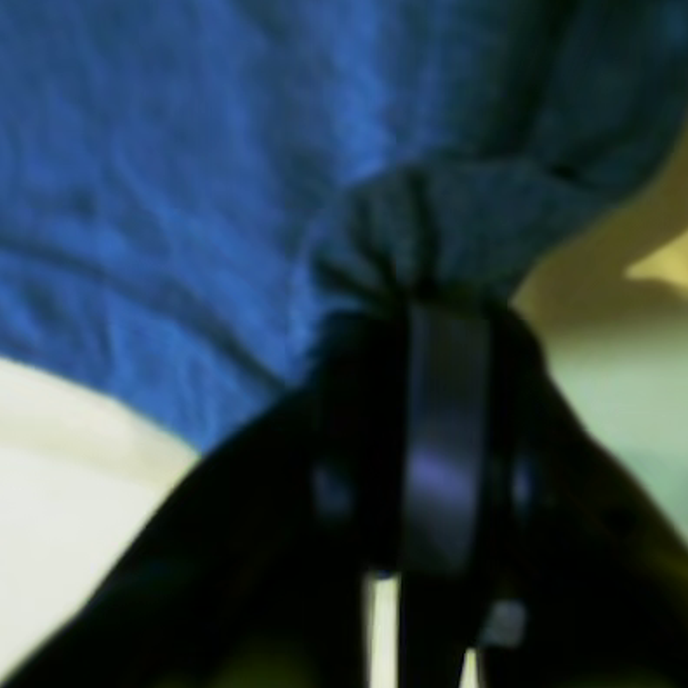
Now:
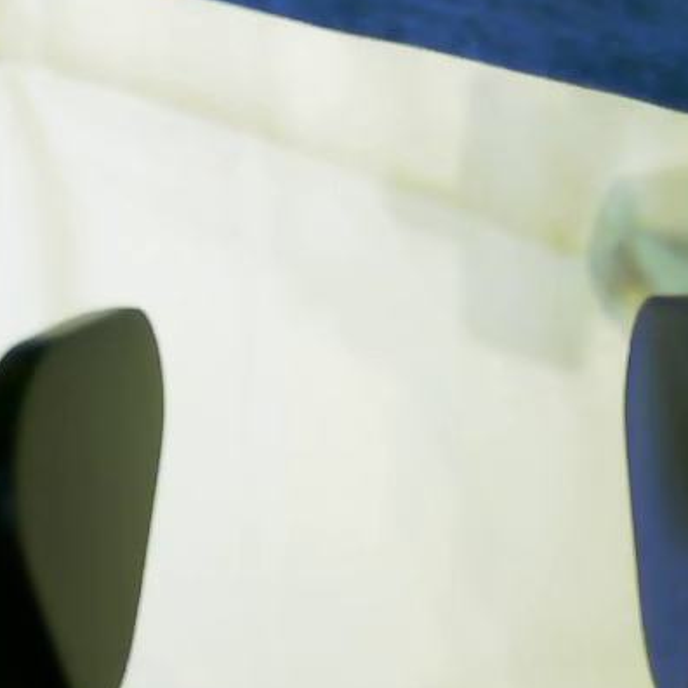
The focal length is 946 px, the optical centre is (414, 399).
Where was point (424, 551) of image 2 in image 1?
out of view
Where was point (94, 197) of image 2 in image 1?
out of view
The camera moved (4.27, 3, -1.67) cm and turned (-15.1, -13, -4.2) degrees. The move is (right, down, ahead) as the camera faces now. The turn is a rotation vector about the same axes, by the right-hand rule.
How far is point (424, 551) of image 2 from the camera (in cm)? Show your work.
Same point in image 1: out of view, so can't triangulate
Depth by eye ≈ 28.3 cm
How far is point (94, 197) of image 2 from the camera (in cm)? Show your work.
Same point in image 1: out of view, so can't triangulate
Depth by eye ≈ 29.8 cm
